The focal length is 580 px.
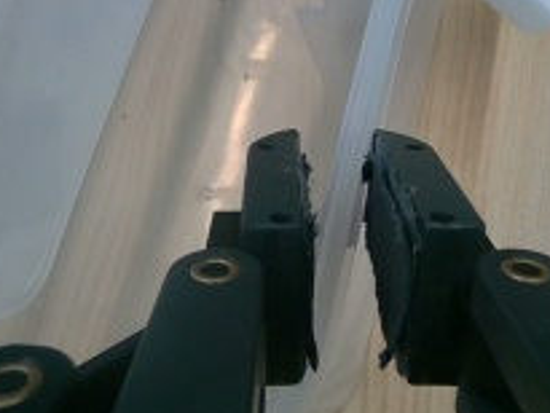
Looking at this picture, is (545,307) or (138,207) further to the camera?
(138,207)

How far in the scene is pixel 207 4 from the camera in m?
0.248

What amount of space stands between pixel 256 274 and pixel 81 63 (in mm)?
210

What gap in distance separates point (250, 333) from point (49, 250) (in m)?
0.184

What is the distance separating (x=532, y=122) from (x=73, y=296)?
0.580 ft

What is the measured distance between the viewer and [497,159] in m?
0.195

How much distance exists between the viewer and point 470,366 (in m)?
0.079

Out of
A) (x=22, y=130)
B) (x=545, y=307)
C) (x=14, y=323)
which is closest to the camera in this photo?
(x=545, y=307)

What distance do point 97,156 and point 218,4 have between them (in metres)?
0.082

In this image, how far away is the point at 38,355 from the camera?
2.61 inches

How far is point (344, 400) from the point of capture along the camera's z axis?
0.183 meters

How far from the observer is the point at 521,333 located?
6.4 centimetres

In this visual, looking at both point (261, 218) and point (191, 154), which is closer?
point (261, 218)

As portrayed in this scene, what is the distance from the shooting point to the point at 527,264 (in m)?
0.076

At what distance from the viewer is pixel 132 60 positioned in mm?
249

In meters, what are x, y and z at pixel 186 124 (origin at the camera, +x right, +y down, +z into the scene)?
(-0.035, -0.033, 0.231)

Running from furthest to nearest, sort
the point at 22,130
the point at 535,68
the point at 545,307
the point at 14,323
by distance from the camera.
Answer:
the point at 22,130
the point at 14,323
the point at 535,68
the point at 545,307

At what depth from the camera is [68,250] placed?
0.746ft

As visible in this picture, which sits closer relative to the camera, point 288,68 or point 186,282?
point 186,282

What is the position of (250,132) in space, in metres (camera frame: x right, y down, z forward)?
(-0.009, -0.028, 0.223)

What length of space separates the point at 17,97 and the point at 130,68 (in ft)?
0.179

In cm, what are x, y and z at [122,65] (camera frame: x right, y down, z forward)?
(-6.5, -6.0, 24.9)

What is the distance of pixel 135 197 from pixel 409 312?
16.2cm
